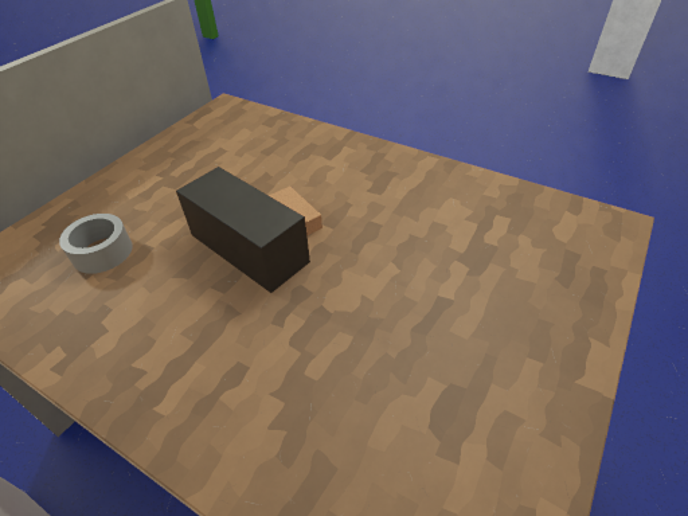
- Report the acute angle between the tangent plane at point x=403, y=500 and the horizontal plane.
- 0 degrees
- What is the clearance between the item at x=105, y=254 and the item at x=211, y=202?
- 107 mm
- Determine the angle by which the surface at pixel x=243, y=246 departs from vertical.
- 0 degrees
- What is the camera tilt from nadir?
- 44 degrees
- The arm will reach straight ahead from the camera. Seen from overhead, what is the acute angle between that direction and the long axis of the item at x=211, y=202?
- 47 degrees
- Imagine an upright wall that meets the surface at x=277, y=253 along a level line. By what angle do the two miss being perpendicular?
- 90 degrees
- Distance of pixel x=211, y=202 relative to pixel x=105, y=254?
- 207 mm
